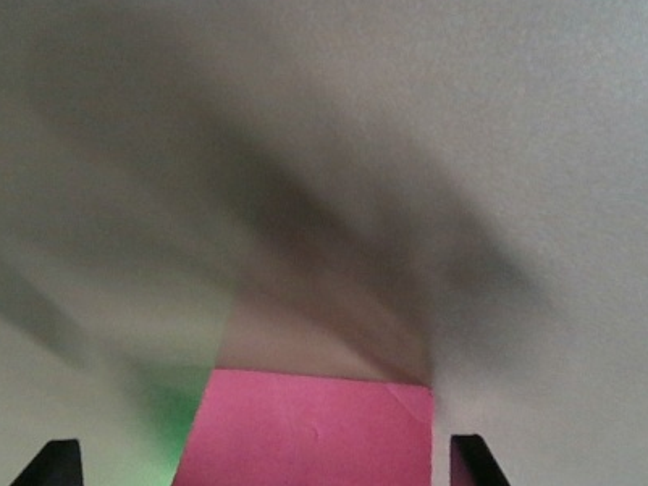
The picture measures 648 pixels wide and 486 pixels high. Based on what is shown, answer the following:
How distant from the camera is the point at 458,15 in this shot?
10.2cm

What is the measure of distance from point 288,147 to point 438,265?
4.1 cm

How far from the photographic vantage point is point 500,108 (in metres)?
0.11

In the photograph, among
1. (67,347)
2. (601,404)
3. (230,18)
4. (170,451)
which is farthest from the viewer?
(170,451)

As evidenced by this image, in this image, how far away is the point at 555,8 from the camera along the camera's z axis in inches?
3.91

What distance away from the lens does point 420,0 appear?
10.2cm

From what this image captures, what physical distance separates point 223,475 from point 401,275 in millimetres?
61

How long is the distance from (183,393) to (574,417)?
104 mm

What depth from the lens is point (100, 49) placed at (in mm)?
116

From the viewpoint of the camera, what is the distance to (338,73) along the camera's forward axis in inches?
4.40

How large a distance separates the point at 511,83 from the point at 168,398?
5.07 inches

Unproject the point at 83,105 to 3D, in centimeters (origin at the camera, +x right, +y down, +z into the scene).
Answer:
(-4.9, -2.8, 12.4)

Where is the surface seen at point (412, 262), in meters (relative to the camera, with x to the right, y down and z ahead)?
(0.019, 0.004, 0.136)

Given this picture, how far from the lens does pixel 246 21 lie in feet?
0.35

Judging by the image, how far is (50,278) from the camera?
0.16 meters

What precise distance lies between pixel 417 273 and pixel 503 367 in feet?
0.12

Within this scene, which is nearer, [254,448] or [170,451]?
[254,448]

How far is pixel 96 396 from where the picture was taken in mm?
186

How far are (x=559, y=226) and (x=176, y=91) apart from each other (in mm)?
80

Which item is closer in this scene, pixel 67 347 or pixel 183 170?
pixel 183 170

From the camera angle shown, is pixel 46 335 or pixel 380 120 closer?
pixel 380 120

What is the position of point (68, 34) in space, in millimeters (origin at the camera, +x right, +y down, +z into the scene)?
(-48, -39, 115)

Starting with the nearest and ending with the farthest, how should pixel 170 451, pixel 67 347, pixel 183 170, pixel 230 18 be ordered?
pixel 230 18, pixel 183 170, pixel 67 347, pixel 170 451
